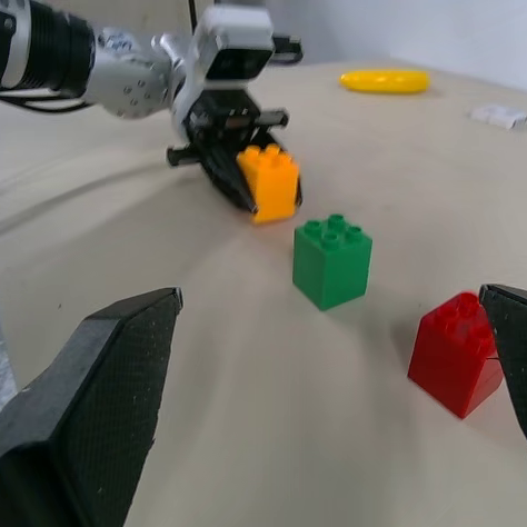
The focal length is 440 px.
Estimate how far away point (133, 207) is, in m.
0.330
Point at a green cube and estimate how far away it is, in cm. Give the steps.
Position in the image: (332, 249)
Edges: (332, 215), (332, 306)
Apparent size = 306 - 215 = 91 px
Actual size ~ 5.0 cm
Distance from the camera = focal length * actual size / apparent size = 440 * 5.0 / 91 = 24.2 cm
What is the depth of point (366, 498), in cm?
15.6
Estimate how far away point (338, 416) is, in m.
0.185
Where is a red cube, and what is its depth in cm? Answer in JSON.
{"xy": [456, 366], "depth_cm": 17.8}
